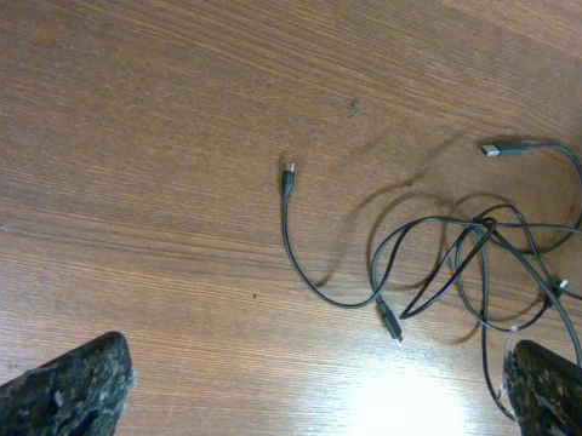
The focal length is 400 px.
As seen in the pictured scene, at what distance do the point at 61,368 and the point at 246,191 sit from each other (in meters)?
0.253

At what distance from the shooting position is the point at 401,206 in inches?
13.71

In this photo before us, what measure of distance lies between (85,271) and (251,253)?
0.405 feet

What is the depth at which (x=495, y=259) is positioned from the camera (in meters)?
0.369

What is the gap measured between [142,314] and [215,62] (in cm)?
20.4

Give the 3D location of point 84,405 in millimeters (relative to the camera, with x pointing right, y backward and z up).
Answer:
(-41, -81, -37)

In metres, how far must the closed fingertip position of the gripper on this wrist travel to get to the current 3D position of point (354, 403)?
0.300

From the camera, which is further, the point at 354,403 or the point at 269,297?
the point at 354,403

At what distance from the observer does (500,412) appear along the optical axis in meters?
0.386

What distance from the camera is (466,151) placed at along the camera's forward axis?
355 mm

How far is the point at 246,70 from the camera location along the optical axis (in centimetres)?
31.6

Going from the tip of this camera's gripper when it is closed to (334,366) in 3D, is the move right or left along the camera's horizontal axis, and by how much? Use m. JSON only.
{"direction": "right", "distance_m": 0.031}

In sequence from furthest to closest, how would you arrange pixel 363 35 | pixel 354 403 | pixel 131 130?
pixel 354 403, pixel 363 35, pixel 131 130

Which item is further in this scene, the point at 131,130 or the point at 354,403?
the point at 354,403

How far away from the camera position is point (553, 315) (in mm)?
388

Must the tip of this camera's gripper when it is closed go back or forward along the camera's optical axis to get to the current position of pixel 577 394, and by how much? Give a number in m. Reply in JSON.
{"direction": "back", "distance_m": 0.027}

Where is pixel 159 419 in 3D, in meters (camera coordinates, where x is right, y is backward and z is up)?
(-0.106, -0.328, -0.163)

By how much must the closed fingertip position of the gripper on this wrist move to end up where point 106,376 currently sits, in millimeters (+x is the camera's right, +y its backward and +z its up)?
(-48, 7, 0)

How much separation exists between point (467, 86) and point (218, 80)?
222 millimetres

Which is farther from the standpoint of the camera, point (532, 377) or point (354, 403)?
point (354, 403)

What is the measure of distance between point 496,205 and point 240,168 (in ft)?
0.802

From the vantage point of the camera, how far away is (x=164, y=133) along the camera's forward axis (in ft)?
1.017

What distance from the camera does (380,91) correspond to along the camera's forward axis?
336mm

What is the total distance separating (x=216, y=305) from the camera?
32.8 cm

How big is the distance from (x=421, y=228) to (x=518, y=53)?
0.193 meters

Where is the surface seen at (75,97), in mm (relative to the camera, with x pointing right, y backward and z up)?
(-154, -298, 87)

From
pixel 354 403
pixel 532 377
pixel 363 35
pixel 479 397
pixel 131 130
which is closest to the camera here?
pixel 532 377
